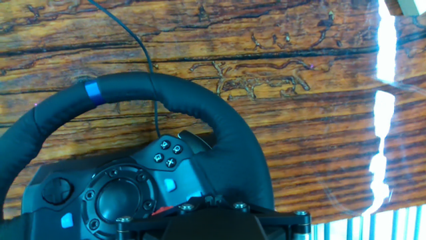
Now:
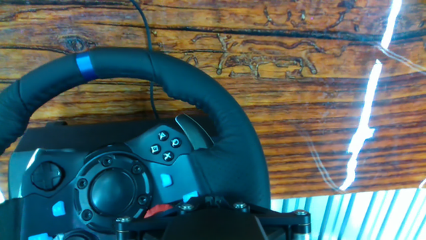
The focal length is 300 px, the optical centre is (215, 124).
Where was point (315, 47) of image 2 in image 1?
[304, 65]
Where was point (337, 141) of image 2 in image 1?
[344, 157]
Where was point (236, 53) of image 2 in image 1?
[231, 77]
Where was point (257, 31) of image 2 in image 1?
[248, 56]
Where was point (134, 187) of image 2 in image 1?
[140, 193]
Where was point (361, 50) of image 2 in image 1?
[347, 63]
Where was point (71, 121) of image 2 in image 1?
[82, 157]
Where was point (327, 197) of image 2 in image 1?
[345, 220]
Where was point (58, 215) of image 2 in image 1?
[66, 227]
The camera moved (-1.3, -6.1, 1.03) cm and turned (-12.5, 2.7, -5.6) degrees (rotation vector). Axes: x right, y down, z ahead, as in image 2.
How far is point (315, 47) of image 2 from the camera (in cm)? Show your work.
In image 1: (304, 65)
Lens distortion: small
With the camera's turn undone = (304, 65) rotated by (12.5, -2.7, 5.6) degrees = (303, 3)
Parallax in y = 3 − 47 = -44 px
Pixels from centre = 3 − 124 = -121 px
Depth = (focal length × move down − pixels from centre × move ahead) ÷ parallax = (300 × (-6.1) − (-121) × 1.03) ÷ (-44) = (-1830 − (-124.63)) ÷ (-44) = -1705.37 ÷ (-44) = 38.8 cm
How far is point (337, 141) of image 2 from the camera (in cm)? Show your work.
In image 1: (344, 157)
Lens distortion: small
With the camera's turn undone = (344, 157) rotated by (12.5, -2.7, 5.6) degrees = (326, 103)
Parallax in y = 103 − 141 = -38 px
Pixels from centre = 103 − 124 = -21 px
Depth = (focal length × move down − pixels from centre × move ahead) ÷ parallax = (300 × (-6.1) − (-21) × 1.03) ÷ (-38) = (-1830 − (-21.63)) ÷ (-38) = -1808.37 ÷ (-38) = 47.6 cm
